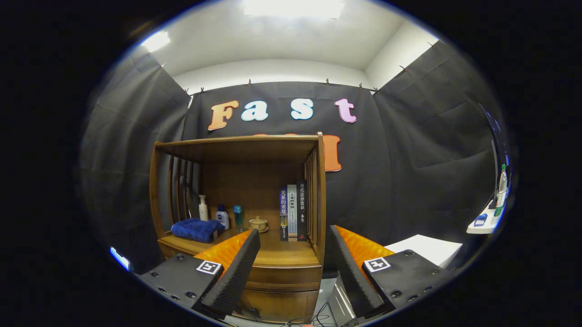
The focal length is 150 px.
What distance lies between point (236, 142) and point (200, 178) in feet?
1.600

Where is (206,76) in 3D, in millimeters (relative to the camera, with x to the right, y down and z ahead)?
(-1210, -1469, 1372)

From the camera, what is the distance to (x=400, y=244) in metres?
0.586

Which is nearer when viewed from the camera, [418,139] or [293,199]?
[293,199]

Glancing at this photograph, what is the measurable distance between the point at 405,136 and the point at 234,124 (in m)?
1.462

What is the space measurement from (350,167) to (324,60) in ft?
6.569

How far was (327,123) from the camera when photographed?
1.159m

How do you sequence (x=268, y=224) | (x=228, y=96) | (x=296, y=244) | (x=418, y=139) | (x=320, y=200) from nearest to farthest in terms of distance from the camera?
(x=320, y=200) < (x=296, y=244) < (x=268, y=224) < (x=418, y=139) < (x=228, y=96)

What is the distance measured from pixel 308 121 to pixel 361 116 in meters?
0.514

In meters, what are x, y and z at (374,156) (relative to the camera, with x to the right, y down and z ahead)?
(0.664, -0.127, 1.108)

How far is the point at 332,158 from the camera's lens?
110.3cm

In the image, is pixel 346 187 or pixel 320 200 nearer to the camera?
pixel 320 200

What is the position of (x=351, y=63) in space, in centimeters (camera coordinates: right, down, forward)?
(90.4, -193.9, 163.6)

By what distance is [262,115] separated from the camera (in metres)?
1.170

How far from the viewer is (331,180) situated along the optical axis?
42.40 inches

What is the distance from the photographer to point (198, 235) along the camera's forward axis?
40.2cm

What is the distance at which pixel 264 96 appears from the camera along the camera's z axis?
1217 millimetres

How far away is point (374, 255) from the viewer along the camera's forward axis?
79mm

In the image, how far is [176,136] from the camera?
1096 mm

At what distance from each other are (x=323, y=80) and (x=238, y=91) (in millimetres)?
937

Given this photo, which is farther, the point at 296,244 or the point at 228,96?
the point at 228,96

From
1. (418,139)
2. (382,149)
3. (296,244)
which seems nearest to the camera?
(296,244)

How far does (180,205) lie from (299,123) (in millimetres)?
1053
